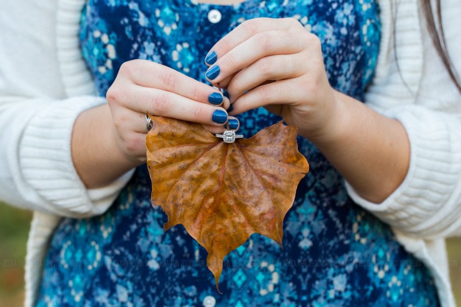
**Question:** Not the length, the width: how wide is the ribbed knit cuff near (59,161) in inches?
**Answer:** 4.1

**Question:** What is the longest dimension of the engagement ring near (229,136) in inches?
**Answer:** 0.8

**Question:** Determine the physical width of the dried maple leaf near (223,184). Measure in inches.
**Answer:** 4.2

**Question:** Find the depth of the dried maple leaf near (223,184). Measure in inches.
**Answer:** 19.3

